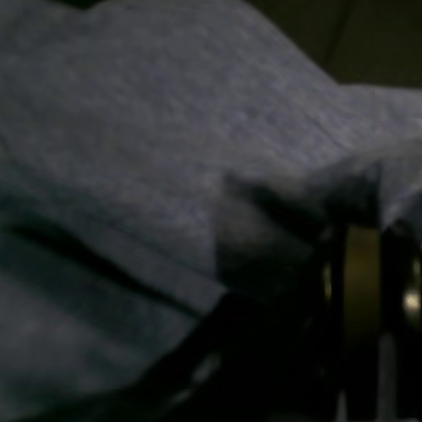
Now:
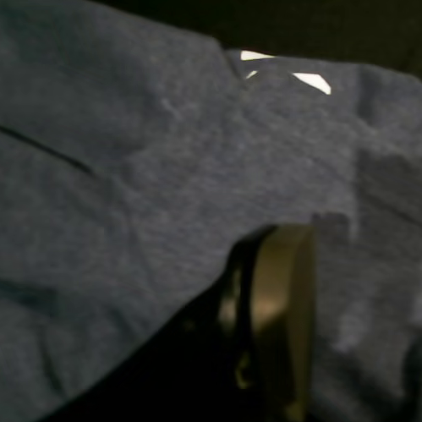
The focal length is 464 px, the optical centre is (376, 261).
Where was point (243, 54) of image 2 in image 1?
moved
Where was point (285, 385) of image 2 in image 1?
on the gripper
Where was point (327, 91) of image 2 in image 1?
moved
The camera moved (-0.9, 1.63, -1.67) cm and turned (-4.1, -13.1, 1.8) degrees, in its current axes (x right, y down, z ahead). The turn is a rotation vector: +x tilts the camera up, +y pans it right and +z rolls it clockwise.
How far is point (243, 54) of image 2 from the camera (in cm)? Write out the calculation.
Same point in image 1: it moved, so can't triangulate
Estimated depth ≈ 17.0 cm
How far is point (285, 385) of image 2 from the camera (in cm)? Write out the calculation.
Same point in image 1: it moves with the camera, so can't triangulate
Estimated depth ≈ 8.6 cm
